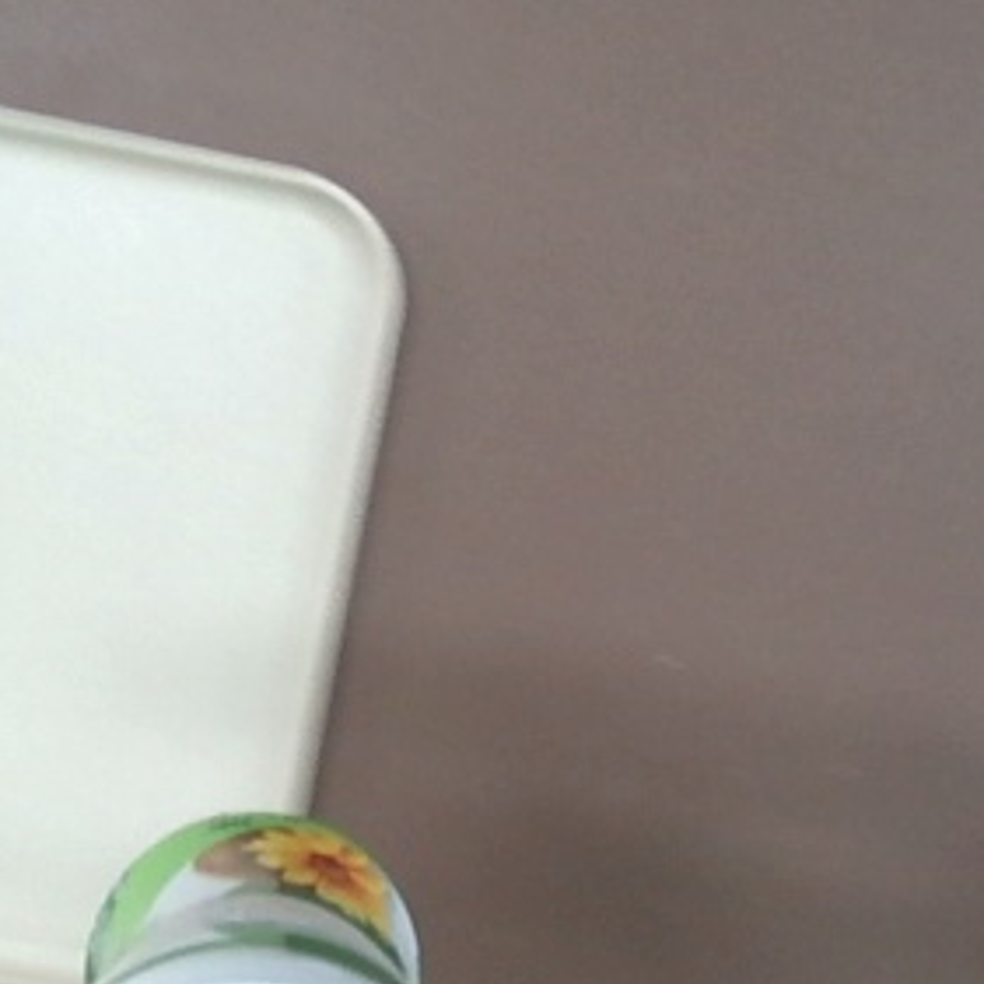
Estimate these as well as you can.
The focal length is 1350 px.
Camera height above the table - 41.5cm.
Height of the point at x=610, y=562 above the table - 0.0cm.
